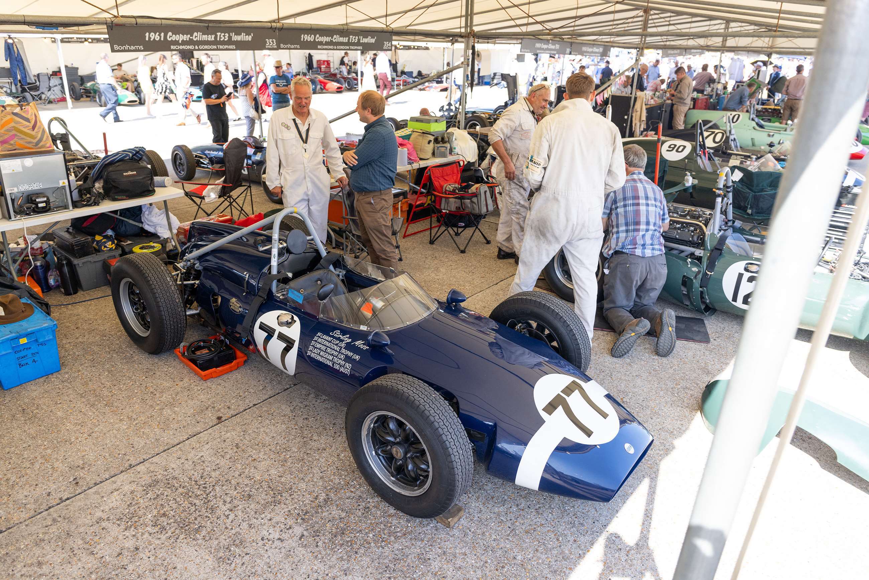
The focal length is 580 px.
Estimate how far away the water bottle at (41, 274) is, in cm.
512.5
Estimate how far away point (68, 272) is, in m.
5.129
